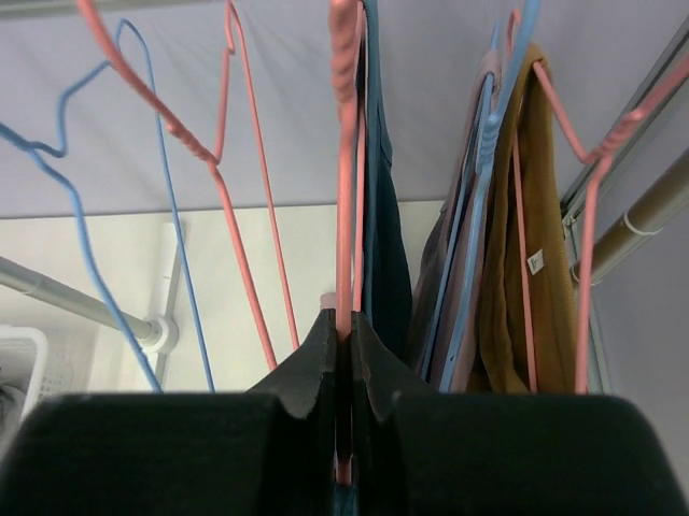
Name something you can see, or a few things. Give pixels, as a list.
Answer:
- mauve garment (452, 280)

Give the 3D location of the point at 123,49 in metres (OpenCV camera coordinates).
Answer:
(-0.219, -0.206, 0.404)

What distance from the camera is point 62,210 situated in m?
0.716

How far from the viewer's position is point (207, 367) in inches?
23.47

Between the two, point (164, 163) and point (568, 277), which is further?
point (164, 163)

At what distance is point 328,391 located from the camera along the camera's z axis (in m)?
0.080

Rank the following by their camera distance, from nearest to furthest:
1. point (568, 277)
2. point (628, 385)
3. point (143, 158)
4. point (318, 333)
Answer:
point (318, 333) < point (568, 277) < point (628, 385) < point (143, 158)

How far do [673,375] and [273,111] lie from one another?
0.515 meters

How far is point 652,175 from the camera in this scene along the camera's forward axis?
45.7cm

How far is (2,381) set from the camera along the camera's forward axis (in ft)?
1.936

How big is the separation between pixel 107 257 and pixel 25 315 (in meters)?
0.155

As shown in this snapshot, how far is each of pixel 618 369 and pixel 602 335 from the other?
0.056 m

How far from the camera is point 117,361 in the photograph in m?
0.622

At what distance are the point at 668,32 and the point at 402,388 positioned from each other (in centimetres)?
46.7

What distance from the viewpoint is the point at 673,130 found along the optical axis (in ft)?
1.375

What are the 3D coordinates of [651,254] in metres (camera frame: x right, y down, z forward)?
(0.338, -0.009, 0.465)

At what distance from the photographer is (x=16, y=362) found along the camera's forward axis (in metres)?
0.610

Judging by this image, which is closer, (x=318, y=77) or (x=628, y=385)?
(x=318, y=77)
